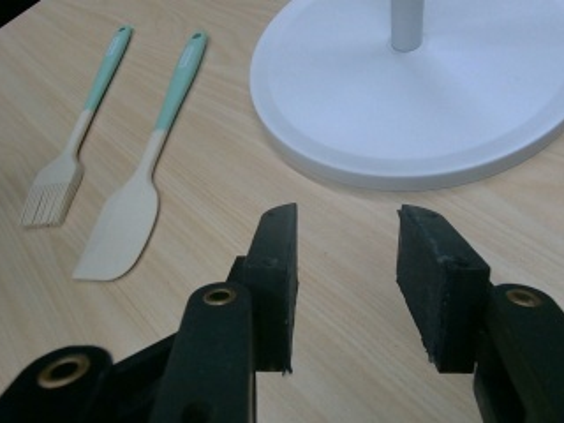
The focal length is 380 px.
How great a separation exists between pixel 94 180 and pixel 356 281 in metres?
0.191

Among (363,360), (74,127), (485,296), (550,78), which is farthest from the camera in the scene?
(74,127)

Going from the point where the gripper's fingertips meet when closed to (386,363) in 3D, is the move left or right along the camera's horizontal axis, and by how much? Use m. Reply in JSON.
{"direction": "right", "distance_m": 0.025}

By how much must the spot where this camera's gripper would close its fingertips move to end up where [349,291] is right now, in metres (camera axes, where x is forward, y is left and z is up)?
(0.067, -0.013, -0.031)

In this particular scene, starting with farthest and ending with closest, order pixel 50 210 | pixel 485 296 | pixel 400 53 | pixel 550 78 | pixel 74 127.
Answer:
pixel 74 127 > pixel 50 210 > pixel 400 53 > pixel 550 78 > pixel 485 296

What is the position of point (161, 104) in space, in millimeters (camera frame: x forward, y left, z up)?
(289, 88, 78)

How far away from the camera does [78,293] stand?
0.736 ft

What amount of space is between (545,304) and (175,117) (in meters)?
0.259

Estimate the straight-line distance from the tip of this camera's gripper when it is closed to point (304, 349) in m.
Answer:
0.083

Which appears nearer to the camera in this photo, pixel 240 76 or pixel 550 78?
pixel 550 78

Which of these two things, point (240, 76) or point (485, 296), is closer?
point (485, 296)

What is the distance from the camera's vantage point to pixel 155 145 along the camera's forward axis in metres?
0.262

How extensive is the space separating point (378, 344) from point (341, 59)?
0.578 feet

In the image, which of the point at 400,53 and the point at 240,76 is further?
the point at 240,76

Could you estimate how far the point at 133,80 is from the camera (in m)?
0.316

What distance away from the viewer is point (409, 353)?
0.157 meters

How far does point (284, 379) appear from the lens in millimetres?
168

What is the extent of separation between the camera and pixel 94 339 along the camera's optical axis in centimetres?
20.6

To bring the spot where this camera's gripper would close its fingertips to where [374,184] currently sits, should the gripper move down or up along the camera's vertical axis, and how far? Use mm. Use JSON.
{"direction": "up", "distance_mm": 21}

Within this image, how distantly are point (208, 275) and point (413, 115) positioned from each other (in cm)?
14.0

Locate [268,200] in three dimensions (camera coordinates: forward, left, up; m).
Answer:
(0.218, 0.007, 0.006)

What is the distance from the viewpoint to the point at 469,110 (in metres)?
0.196

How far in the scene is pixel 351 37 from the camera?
251 mm

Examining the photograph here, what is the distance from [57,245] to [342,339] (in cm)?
18.6

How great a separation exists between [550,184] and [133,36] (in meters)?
0.346

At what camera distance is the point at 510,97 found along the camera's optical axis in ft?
0.630

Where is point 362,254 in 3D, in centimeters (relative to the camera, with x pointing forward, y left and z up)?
(18.5, -4.0, -2.1)
